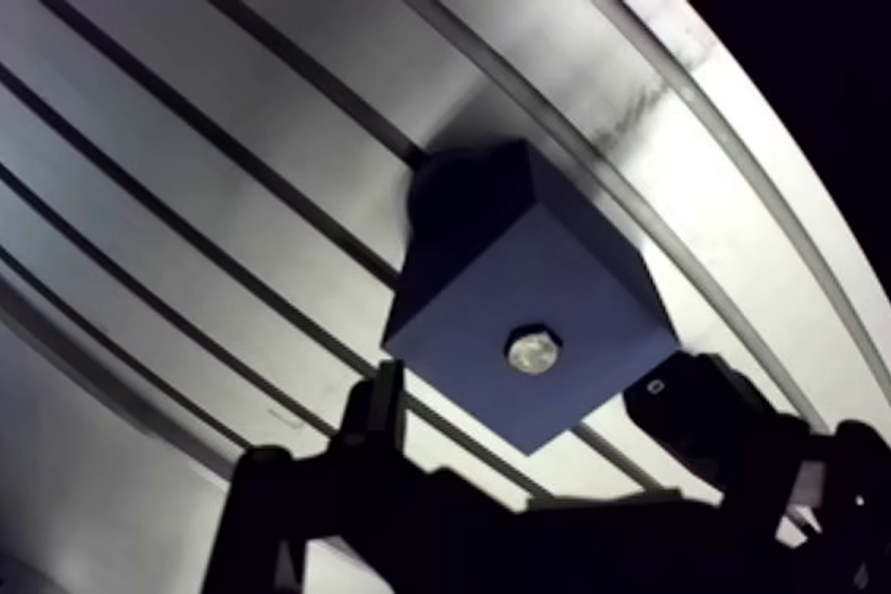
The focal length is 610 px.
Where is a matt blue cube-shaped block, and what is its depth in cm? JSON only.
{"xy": [523, 261], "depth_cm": 18.6}
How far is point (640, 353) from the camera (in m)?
0.201
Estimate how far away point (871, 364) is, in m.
0.285
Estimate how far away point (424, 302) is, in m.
0.201
